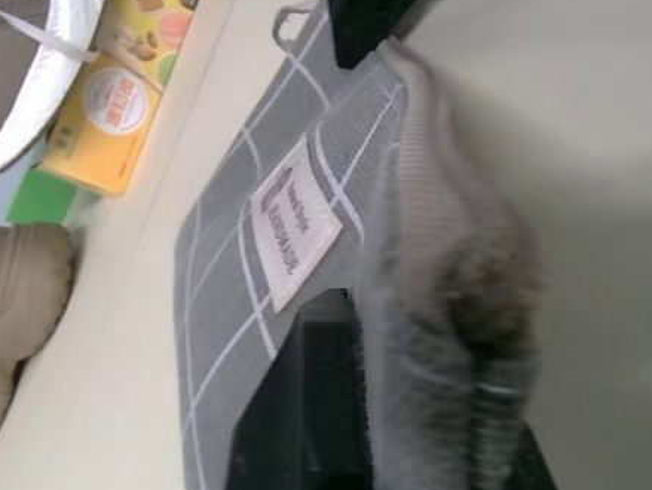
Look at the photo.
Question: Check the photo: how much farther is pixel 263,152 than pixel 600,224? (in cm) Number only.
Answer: 10.9

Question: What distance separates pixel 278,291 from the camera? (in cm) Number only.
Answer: 13.3

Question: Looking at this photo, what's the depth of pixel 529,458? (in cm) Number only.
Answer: 6.8

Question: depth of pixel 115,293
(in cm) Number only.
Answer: 34.3

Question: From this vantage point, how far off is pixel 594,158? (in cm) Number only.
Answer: 10.8

